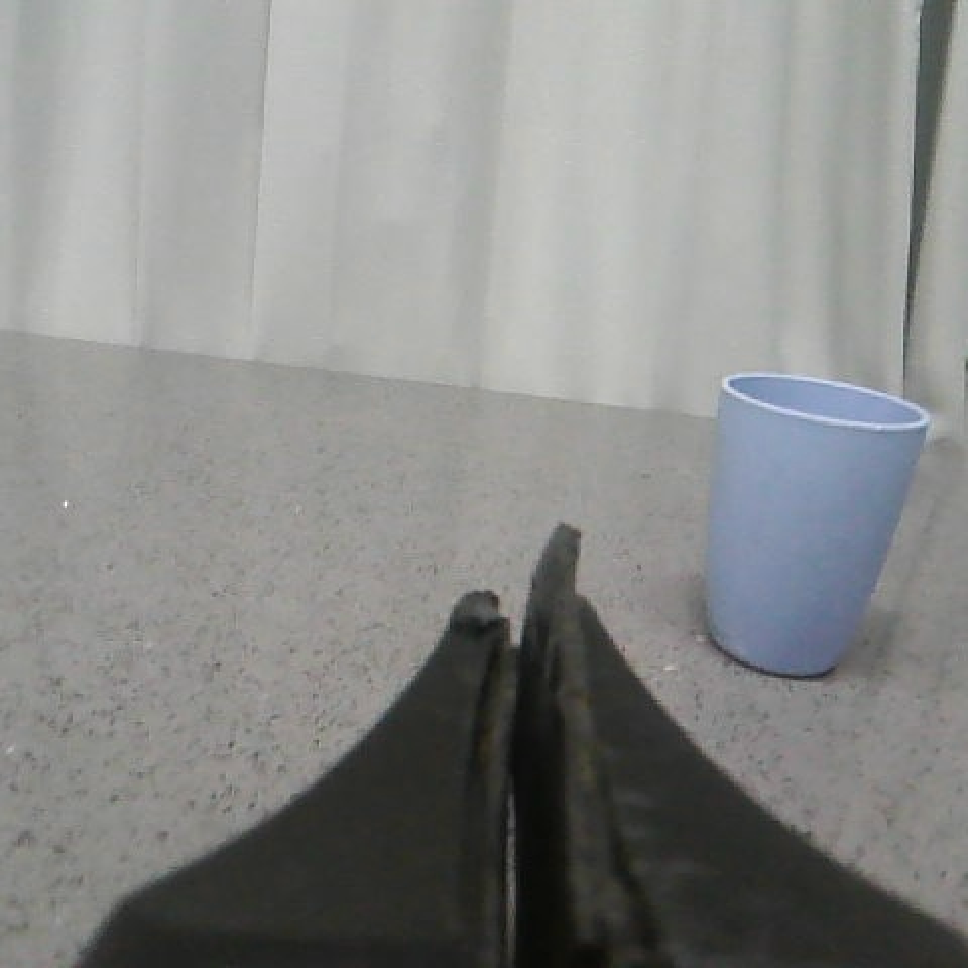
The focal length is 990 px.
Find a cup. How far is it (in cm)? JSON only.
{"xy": [817, 454], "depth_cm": 35.2}
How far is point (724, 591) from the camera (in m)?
0.392
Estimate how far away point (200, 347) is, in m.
0.787
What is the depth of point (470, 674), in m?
0.097
